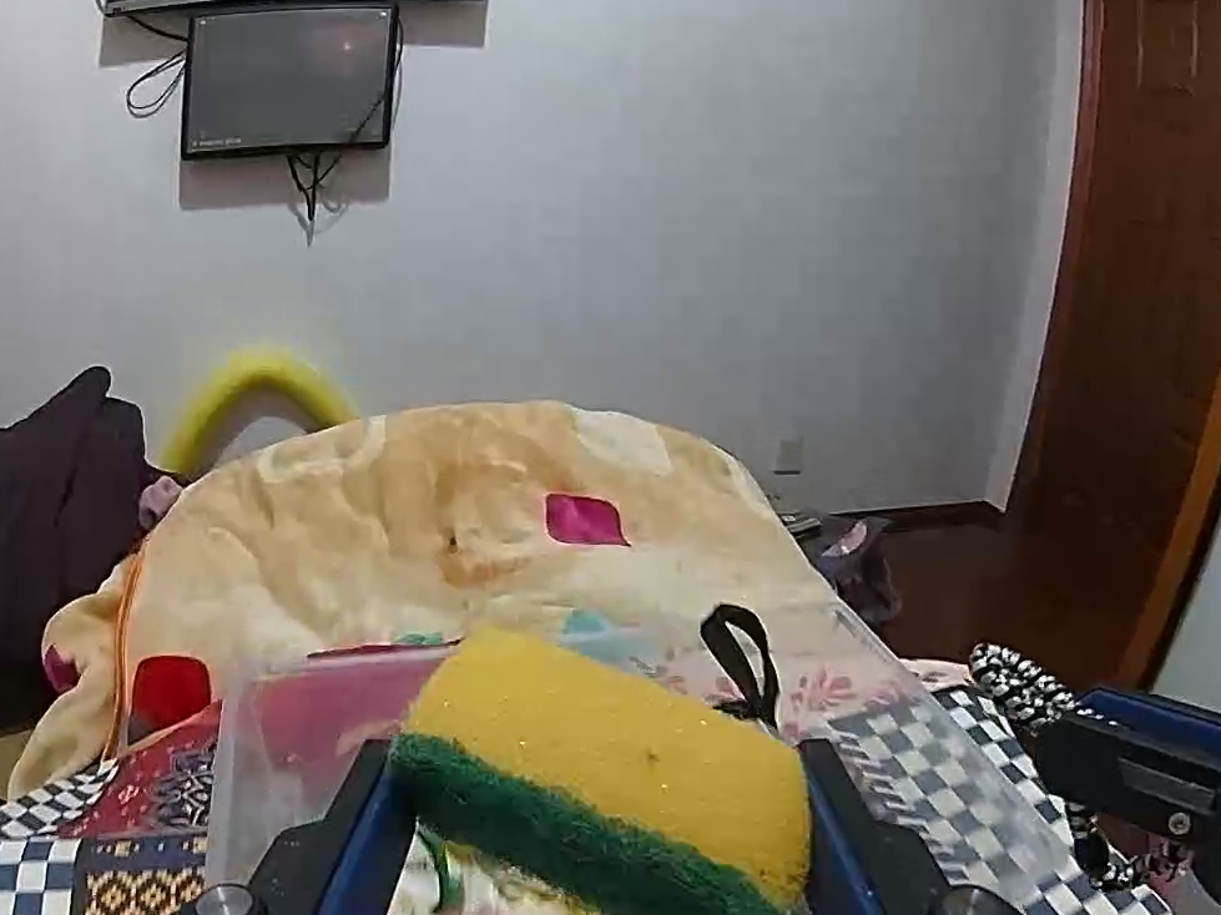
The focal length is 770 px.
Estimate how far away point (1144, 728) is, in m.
0.14
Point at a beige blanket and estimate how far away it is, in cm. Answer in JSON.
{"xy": [374, 530], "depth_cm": 75.6}
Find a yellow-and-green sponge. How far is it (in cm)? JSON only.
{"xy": [665, 812], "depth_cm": 9.7}
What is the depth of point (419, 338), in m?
1.50
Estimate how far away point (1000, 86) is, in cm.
166.3
